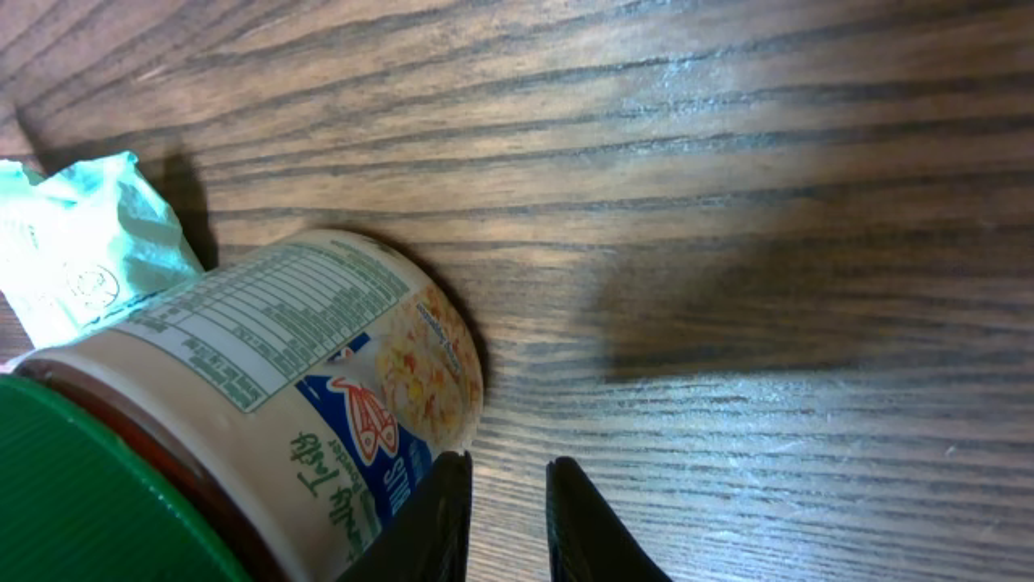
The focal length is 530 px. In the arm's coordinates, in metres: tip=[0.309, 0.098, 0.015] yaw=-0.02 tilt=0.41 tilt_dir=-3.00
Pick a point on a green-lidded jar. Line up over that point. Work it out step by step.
Green-lidded jar: at (99, 522)
Spot straight below the gripper: (556, 401)
Gap right in the picture ≈ -0.034 m
Gap up in the picture ≈ 0.021 m (measured parallel to the ground, though from here the point appears below the landing spot)
Picture right, in the arm's axes = (cos(yaw), sin(yaw)) = (cos(-0.02), sin(-0.02)) = (1.000, -0.020)
Picture up, in the arm's axes = (-sin(yaw), cos(yaw)) = (0.020, 1.000)
Move = gap right × picture right + gap up × picture up = -0.034 × (1.000, -0.020) + 0.021 × (0.020, 1.000) = (-0.034, 0.022) m
New position = tip + move = (0.309, 0.098) + (-0.034, 0.022) = (0.275, 0.120) m
Distance to move = √((-0.034)² + 0.022²) = 0.040 m
Lined up before moving (within 0.02 m)? 0.040 ≥ 0.02, so no
